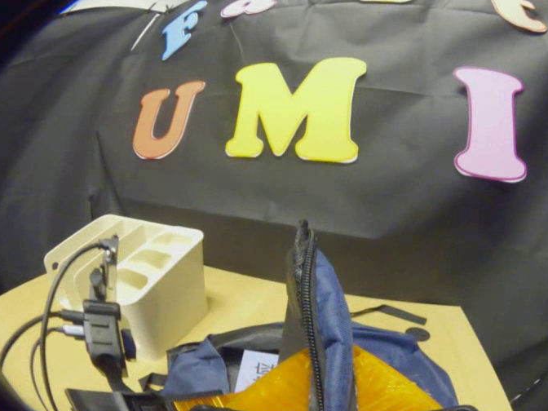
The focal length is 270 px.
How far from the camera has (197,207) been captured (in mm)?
747

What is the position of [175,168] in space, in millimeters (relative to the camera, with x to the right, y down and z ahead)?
(-304, -138, 785)

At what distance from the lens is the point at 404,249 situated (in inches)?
20.73

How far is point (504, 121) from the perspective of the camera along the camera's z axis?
1.244 feet

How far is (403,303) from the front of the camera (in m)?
0.548

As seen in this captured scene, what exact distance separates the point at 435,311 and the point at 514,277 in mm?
221

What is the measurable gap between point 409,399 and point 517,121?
61.9cm

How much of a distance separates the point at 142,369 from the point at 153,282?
6.95 inches

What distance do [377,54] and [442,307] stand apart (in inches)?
29.11

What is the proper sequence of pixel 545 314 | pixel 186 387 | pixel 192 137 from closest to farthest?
pixel 186 387 → pixel 545 314 → pixel 192 137

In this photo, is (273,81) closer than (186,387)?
No

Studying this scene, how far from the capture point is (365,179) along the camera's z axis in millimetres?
548

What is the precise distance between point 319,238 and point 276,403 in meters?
0.538

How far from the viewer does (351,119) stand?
56.2 centimetres

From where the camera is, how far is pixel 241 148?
688 millimetres

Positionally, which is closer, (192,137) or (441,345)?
(441,345)

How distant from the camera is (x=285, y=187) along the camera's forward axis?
2.082 feet

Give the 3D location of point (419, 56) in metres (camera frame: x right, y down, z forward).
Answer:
(0.310, -0.434, 0.488)

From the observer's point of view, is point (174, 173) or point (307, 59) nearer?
point (307, 59)

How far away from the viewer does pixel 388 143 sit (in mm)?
523

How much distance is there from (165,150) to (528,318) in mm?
1163

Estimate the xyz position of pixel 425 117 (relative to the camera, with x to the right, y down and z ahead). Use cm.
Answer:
(30.3, -23.2, 48.2)

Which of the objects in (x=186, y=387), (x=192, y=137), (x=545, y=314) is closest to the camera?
(x=186, y=387)
